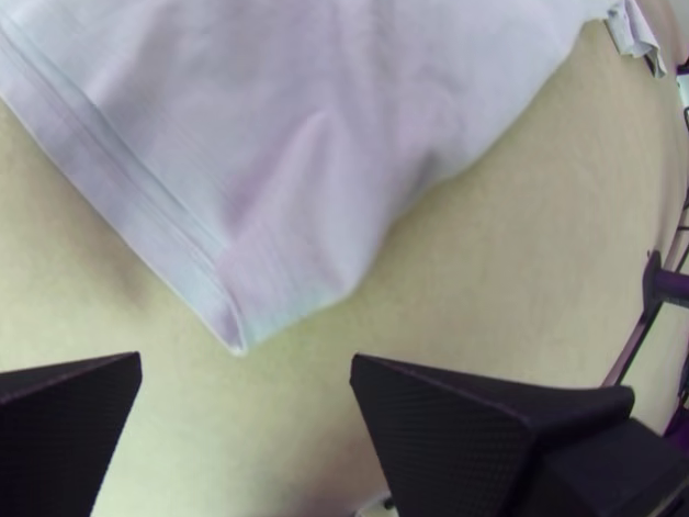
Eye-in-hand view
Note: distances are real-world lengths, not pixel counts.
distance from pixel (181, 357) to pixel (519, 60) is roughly 23 cm
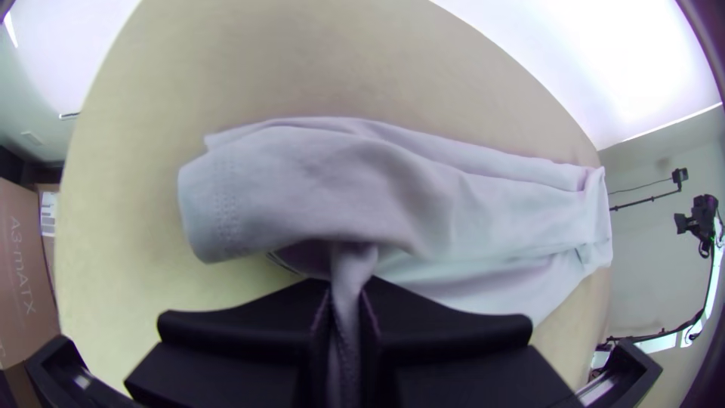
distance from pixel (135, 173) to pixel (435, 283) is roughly 19 cm
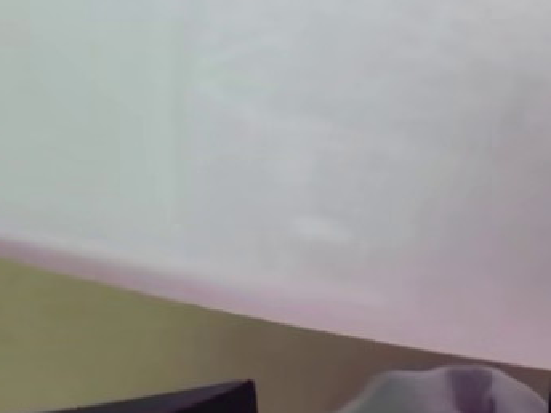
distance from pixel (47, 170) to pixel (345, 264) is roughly 11 cm
